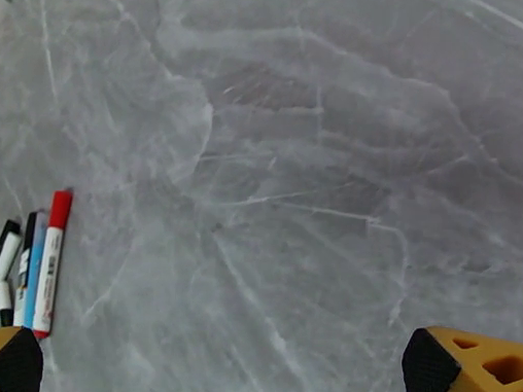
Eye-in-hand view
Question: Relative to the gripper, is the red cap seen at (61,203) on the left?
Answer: Yes

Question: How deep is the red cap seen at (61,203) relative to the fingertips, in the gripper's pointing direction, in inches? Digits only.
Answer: 10.7

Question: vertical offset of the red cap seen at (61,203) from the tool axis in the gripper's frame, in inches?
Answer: down: 5.9

